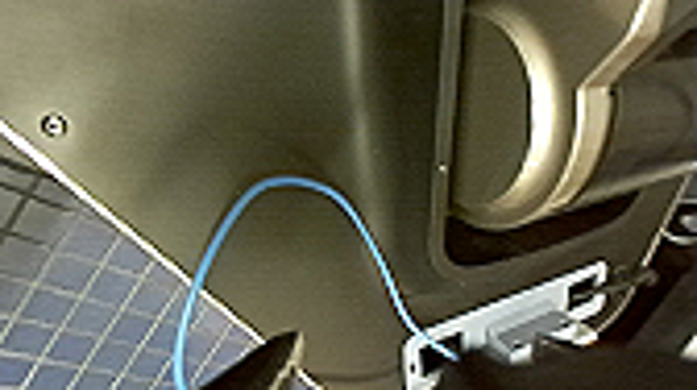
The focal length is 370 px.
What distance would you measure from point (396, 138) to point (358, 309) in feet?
0.37

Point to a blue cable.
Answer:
(246, 197)

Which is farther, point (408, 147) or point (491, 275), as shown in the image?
point (491, 275)

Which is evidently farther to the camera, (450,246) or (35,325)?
(35,325)

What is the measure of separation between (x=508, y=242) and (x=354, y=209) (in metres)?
0.12

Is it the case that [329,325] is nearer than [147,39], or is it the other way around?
[147,39]

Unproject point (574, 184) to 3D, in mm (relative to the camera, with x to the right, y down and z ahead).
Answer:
(102, -9, 164)

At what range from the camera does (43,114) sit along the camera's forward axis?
5.97 inches

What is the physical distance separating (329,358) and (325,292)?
4.9 centimetres

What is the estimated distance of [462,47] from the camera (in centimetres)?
18.4

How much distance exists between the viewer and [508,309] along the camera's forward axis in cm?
30.0

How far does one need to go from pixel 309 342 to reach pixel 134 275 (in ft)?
1.24

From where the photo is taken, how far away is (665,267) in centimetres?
107.9

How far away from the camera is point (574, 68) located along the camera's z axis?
143 millimetres

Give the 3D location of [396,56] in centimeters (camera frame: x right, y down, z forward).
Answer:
(2.7, -7.7, 19.2)

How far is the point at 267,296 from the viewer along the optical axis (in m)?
0.21

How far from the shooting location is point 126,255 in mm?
492

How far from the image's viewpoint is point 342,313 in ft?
0.78
